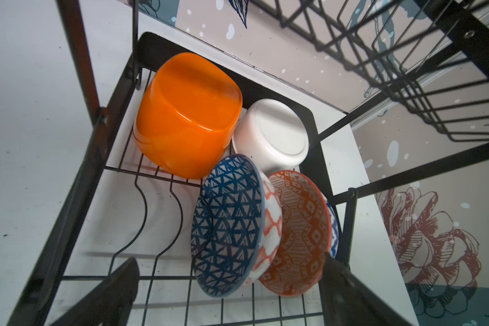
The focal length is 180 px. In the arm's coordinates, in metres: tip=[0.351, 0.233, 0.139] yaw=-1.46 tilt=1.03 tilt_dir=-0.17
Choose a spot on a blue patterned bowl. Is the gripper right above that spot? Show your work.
Blue patterned bowl: pixel (226, 226)
Going straight down, the gripper lands at: (177, 268)
Gap right in the image ≈ 0.048 m
Gap up in the image ≈ 0.040 m
Image right, in the arm's axes = (cos(yaw), sin(yaw)) = (cos(-1.46), sin(-1.46)) = (0.111, -0.994)
Image up, in the arm's axes = (-sin(yaw), cos(yaw)) = (0.994, 0.111)
Move = gap right × image right + gap up × image up = 0.048 × (0.111, -0.994) + 0.040 × (0.994, 0.111) = (0.045, -0.043) m
New position = tip + move = (0.351, 0.233) + (0.045, -0.043) = (0.396, 0.190) m
Length of the move = √(0.045² + (-0.043)²) = 0.062 m
Lined up (within 0.02 m)? 0.062 ≥ 0.02, so no
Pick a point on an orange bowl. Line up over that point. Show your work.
Orange bowl: pixel (186, 116)
Going straight down, the gripper lands at: (177, 268)
Gap right in the image ≈ -0.027 m, after correcting for the viewing angle (in raw pixels, the point is right of the landing spot)
Gap up in the image ≈ 0.108 m
Image right, in the arm's axes = (cos(yaw), sin(yaw)) = (cos(-1.46), sin(-1.46)) = (0.111, -0.994)
Image up, in the arm's axes = (-sin(yaw), cos(yaw)) = (0.994, 0.111)
Move = gap right × image right + gap up × image up = -0.027 × (0.111, -0.994) + 0.108 × (0.994, 0.111) = (0.104, 0.039) m
New position = tip + move = (0.351, 0.233) + (0.104, 0.039) = (0.455, 0.272) m
Length of the move = √(0.104² + 0.039²) = 0.111 m
Lined up already (within 0.02 m)? 0.111 ≥ 0.02, so no
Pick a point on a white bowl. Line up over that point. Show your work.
White bowl: pixel (274, 133)
Going straight down, the gripper lands at: (177, 268)
Gap right in the image ≈ 0.091 m
Gap up in the image ≈ 0.145 m
Image right, in the arm's axes = (cos(yaw), sin(yaw)) = (cos(-1.46), sin(-1.46)) = (0.111, -0.994)
Image up, in the arm's axes = (-sin(yaw), cos(yaw)) = (0.994, 0.111)
Move = gap right × image right + gap up × image up = 0.091 × (0.111, -0.994) + 0.145 × (0.994, 0.111) = (0.154, -0.074) m
New position = tip + move = (0.351, 0.233) + (0.154, -0.074) = (0.505, 0.159) m
Length of the move = √(0.154² + (-0.074)²) = 0.171 m
Lined up already (within 0.02 m)? 0.171 ≥ 0.02, so no
